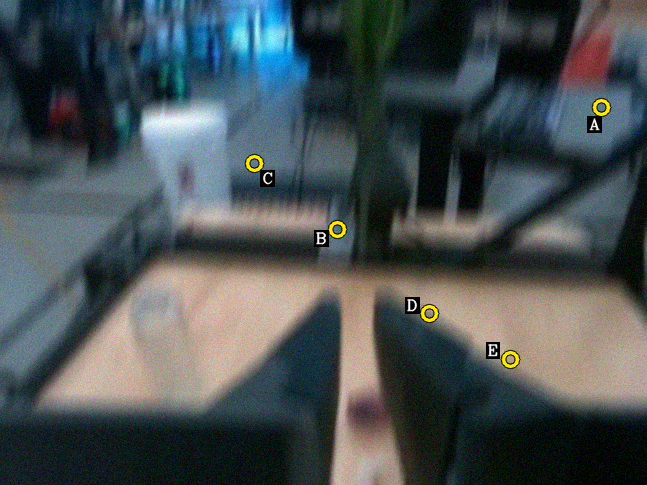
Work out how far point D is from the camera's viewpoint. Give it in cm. 59.3 centimeters
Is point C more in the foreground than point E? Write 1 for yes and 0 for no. 0
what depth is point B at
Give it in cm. 74.9 centimeters
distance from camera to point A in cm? 117.9 centimeters
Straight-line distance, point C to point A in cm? 243.7 centimeters
